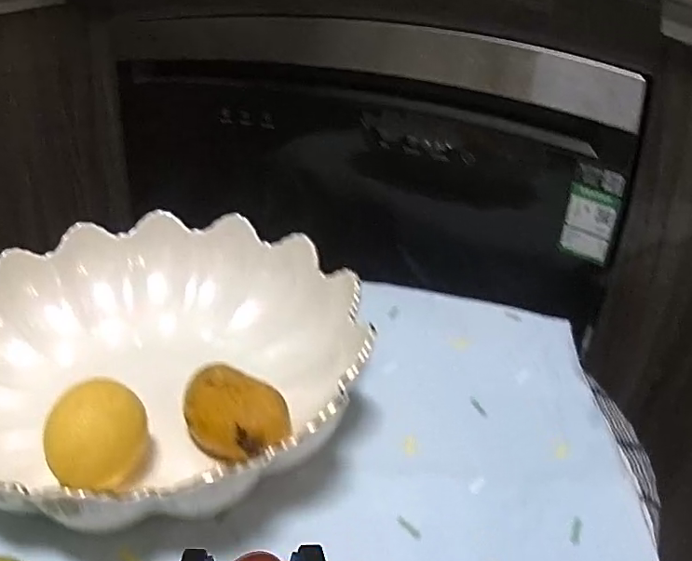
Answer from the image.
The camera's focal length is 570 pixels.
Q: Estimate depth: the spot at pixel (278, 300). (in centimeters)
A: I'd estimate 39.9 cm.
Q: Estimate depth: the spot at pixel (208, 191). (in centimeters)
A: I'd estimate 67.5 cm.
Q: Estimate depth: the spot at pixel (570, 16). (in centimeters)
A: I'd estimate 41.6 cm.
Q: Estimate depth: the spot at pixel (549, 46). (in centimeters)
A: I'd estimate 43.6 cm.
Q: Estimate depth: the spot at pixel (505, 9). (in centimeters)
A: I'd estimate 44.0 cm.
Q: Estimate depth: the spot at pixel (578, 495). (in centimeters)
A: I'd estimate 29.4 cm.
